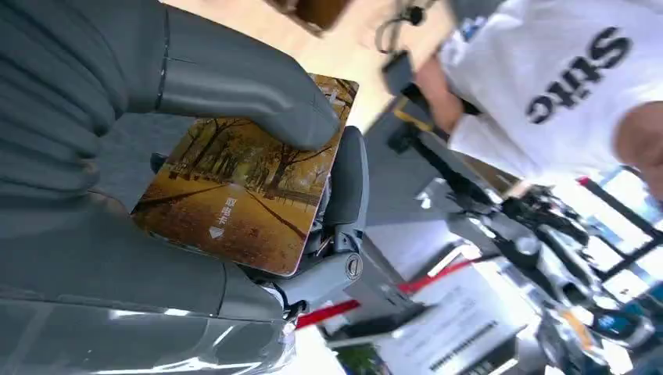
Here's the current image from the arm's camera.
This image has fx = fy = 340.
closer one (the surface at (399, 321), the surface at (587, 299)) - the surface at (399, 321)
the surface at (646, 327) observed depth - 1.64 meters
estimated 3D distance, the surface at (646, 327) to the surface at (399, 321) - 1.35 meters
